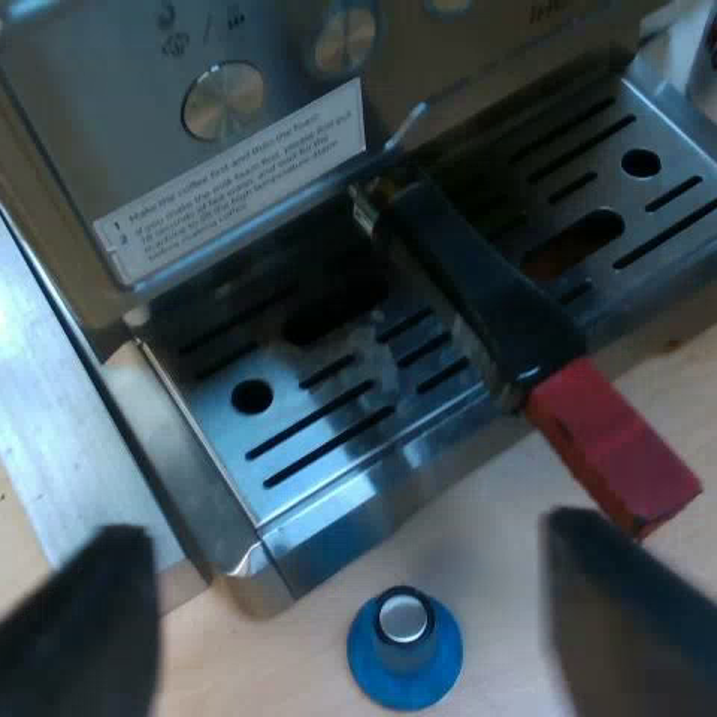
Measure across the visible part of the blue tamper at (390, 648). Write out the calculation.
True span ≈ 5.0 cm
Opposite edges: (347, 648), (462, 648)
Apparent span = 462 − 347 = 115 px
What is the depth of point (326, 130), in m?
0.215
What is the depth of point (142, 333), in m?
0.423
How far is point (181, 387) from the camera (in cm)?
40.9
